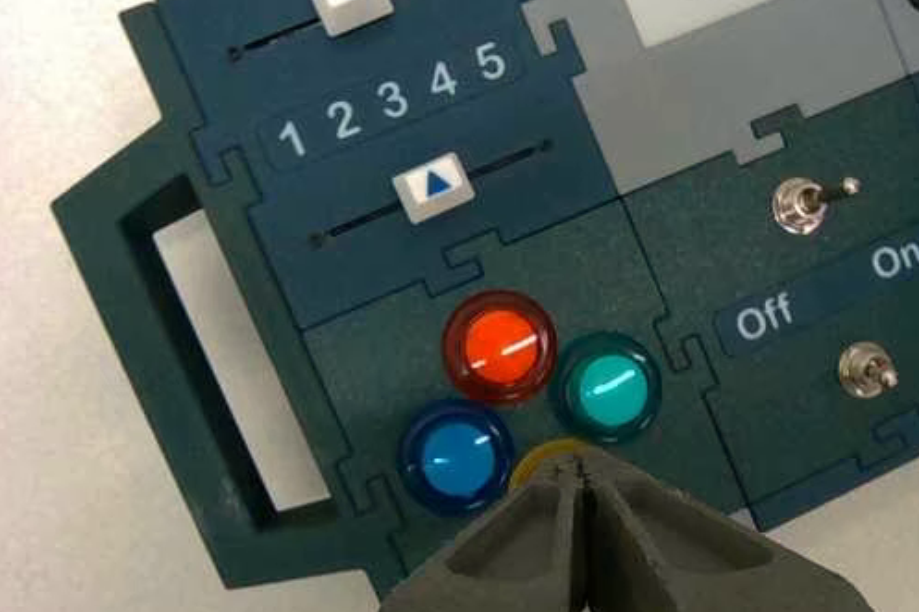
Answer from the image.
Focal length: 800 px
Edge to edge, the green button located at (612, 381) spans 2.0cm.
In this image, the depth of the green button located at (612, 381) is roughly 22.6cm.
